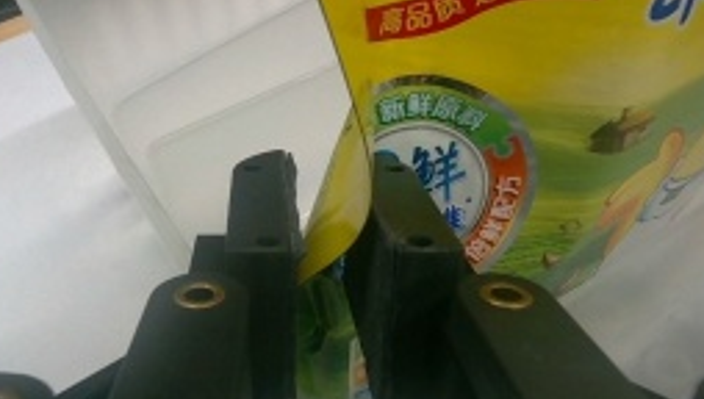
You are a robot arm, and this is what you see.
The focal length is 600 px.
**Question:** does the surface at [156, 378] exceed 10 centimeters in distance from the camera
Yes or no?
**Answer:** No.

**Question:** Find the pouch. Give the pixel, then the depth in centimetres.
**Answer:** [525, 67], 8.9 centimeters

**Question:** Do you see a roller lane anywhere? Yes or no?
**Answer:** No.

